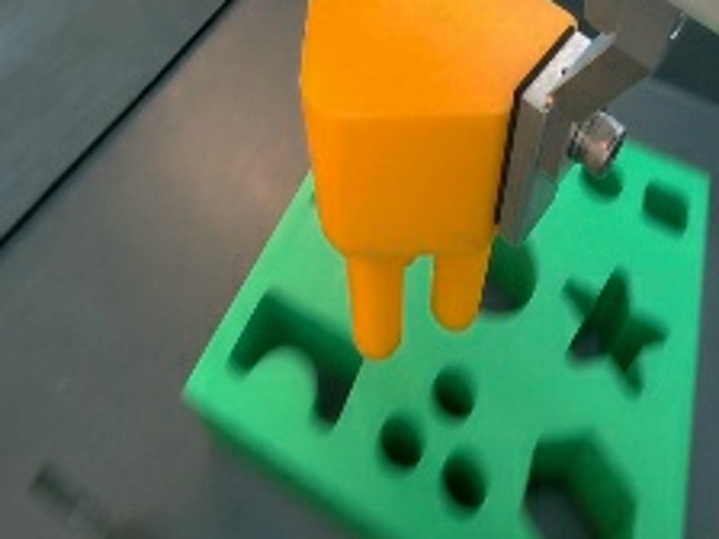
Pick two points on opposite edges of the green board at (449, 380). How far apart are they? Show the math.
Physical size ≈ 24.5 cm
Edge pixels: (202, 364), (692, 396)
Apparent size = √((692 − 202)² + (396 − 364)²) = 491 px
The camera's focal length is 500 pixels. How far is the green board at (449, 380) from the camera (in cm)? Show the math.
Distance = focal length × physical size ÷ apparent size = 500 × 24.5 ÷ 491 = 24.9 cm
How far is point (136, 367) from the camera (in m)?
0.299
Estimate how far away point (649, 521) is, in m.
0.221
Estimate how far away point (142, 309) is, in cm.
31.8
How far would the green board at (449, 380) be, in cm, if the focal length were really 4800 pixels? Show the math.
Distance = focal length × physical size ÷ apparent size = 4800 × 24.5 ÷ 491 = 239.5 cm
